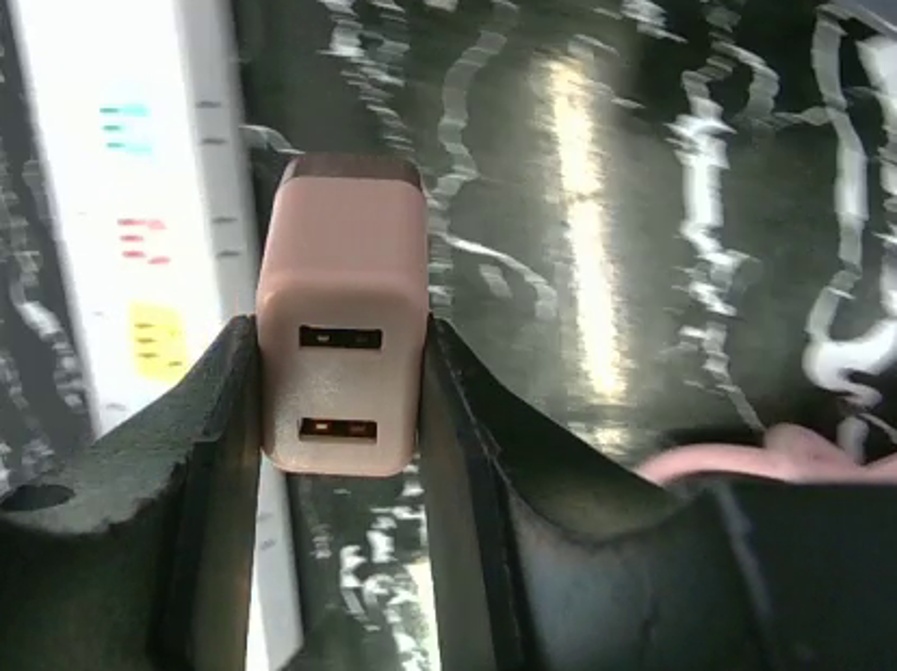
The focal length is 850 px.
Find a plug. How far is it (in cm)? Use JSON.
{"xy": [345, 269], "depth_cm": 12.4}
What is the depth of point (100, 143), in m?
0.310
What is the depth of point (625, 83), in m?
0.233
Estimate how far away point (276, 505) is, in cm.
35.2
